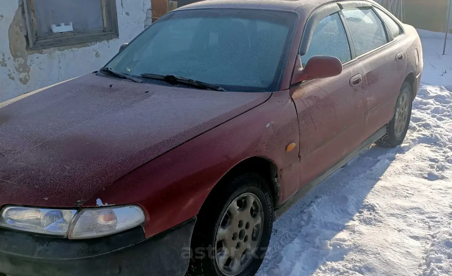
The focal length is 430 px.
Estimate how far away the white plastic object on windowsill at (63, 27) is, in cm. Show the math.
Edges: (51, 29), (72, 26)
True size: about 32.1 cm
Apparent size = sqrt((72 - 51)^2 + (29 - 26)^2) = 21 px
Depth = focal length * true size / apparent size = 430 * 32.1 / 21 = 657.3 cm
